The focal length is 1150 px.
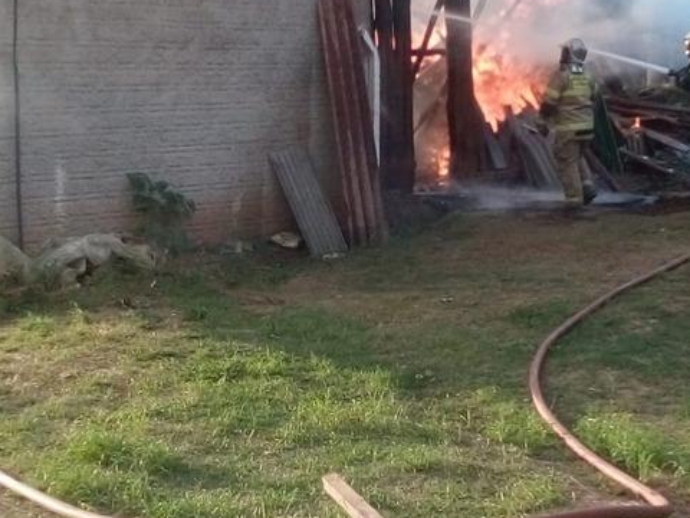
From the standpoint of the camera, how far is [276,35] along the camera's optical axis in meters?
11.3

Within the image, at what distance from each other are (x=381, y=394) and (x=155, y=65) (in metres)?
5.26

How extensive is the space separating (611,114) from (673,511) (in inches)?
463

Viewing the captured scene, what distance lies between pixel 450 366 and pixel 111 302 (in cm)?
301

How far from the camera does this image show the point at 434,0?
1446cm

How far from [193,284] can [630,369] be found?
3.98m

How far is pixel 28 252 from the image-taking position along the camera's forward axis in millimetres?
9650

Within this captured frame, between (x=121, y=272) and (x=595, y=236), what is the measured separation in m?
4.42

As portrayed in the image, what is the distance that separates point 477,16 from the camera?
14.2m

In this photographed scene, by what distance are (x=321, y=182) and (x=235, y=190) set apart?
1.03 m

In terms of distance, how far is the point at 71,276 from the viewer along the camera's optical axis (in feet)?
29.6

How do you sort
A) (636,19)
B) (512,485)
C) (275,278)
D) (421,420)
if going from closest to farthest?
(512,485)
(421,420)
(275,278)
(636,19)

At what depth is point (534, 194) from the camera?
1380 cm

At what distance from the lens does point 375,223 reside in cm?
1143

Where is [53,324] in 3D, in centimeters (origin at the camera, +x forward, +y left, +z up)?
(795, 197, -44)

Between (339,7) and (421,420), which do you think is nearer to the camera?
(421,420)

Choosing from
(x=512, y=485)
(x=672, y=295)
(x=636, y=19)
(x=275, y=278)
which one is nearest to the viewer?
(x=512, y=485)

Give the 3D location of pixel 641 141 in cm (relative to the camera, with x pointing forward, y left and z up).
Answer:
(1532, -402, 158)

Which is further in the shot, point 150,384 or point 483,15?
point 483,15

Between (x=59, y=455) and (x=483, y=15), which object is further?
(x=483, y=15)

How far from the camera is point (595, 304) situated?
7.88 metres

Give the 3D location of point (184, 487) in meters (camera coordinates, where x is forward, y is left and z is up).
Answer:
(4.89, 0.67, -0.95)

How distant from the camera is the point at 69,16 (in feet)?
32.1
